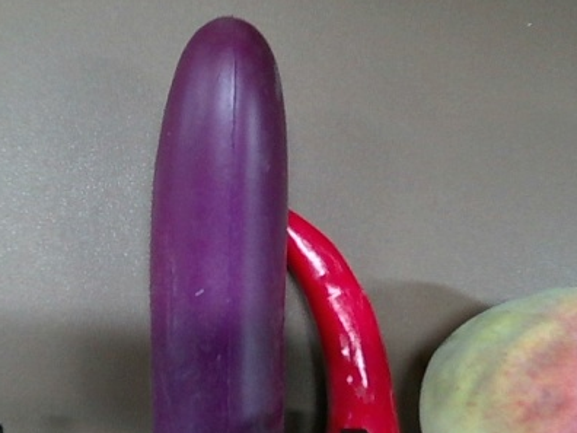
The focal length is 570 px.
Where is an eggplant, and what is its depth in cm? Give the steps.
Position in the image: (217, 308)
Endpoints: (150, 293), (284, 293)
Size in the image = 284 - 150 = 134 px
Physical size ≈ 3.9 cm
Depth = focal length * physical size / size in the image = 570 * 3.9 / 134 = 16.6 cm
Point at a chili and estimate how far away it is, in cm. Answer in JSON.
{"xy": [340, 320], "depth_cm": 18.1}
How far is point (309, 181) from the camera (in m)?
0.203
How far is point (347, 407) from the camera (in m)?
0.176
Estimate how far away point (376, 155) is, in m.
0.207
